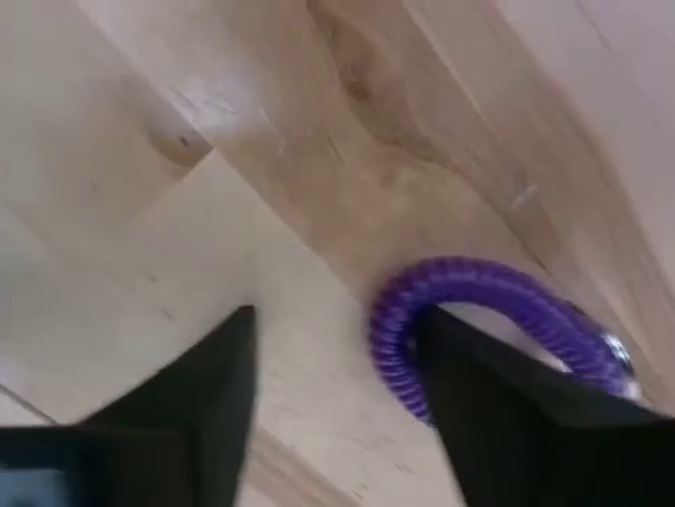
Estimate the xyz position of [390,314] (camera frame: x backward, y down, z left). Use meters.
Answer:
(-0.098, 0.013, -0.011)

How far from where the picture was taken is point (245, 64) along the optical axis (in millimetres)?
72

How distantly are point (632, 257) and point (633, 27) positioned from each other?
0.147ft

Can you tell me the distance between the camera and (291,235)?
0.09m

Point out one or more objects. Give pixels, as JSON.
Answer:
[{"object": "purple spring keychain", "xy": [487, 327]}]

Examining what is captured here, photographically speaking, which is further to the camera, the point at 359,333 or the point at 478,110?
the point at 359,333

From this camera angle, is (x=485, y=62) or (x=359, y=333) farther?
(x=359, y=333)

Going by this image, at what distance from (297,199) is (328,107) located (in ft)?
0.06

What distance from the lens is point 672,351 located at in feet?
0.36

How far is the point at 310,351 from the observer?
101 millimetres

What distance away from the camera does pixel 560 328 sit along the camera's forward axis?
0.10 m

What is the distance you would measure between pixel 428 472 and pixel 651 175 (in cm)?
8.9

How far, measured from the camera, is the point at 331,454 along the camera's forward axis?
0.12 metres

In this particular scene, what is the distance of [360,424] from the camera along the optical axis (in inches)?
4.49

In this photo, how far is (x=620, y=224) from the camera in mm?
92

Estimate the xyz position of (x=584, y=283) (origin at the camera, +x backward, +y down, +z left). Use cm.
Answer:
(-9.9, 0.6, -5.1)

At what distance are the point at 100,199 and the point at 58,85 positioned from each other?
0.76 inches
